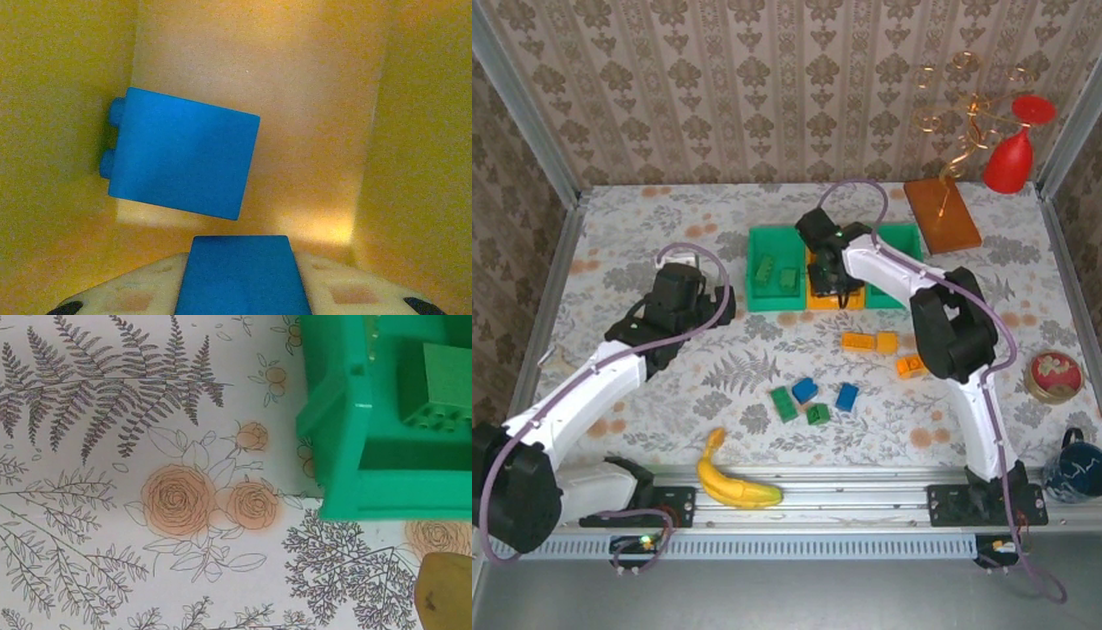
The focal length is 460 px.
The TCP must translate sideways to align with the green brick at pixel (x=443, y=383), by 6 inches to the right.
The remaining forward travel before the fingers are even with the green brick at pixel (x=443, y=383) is 7 inches.
